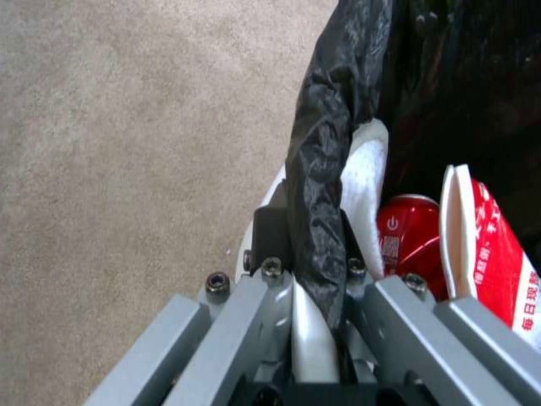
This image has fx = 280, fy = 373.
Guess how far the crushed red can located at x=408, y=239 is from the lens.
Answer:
7.3 inches
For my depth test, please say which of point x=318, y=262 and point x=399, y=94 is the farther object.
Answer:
point x=399, y=94
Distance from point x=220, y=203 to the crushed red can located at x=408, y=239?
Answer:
13.3 inches
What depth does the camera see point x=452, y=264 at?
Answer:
5.8 inches
